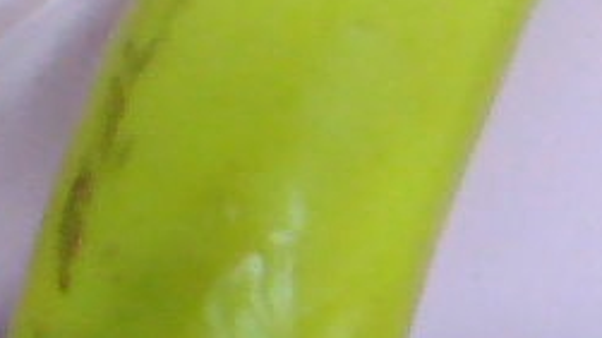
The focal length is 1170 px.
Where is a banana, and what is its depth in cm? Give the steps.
Pixel: (310, 49)
Endpoints: (45, 218), (410, 312)
Apparent span = sqrt((410 - 45)^2 + (312 - 218)^2) = 377 px
True span ≈ 3.7 cm
Depth = focal length * true span / apparent span = 1170 * 3.7 / 377 = 11.5 cm
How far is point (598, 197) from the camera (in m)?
0.156
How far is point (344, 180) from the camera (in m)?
0.110
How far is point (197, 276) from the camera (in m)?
0.106
